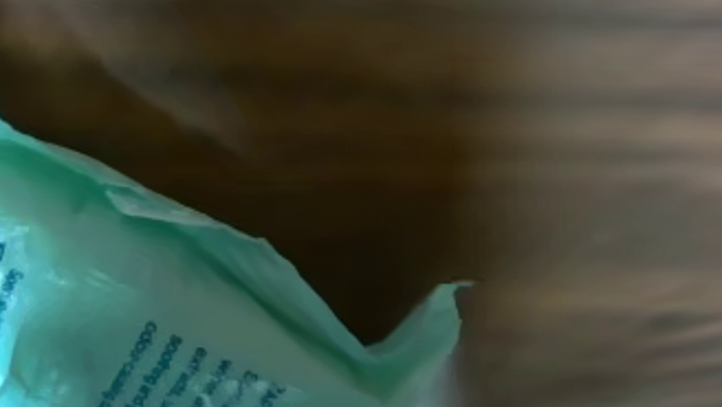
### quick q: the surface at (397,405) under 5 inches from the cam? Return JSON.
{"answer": true}

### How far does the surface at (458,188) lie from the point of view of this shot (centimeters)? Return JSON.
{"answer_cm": 9.6}

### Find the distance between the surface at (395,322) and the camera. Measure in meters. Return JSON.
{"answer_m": 0.101}

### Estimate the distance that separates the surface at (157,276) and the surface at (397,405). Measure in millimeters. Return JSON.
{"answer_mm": 33}

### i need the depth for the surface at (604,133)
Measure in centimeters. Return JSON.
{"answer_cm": 9.4}

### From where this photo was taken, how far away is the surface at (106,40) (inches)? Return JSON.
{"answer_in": 3.5}

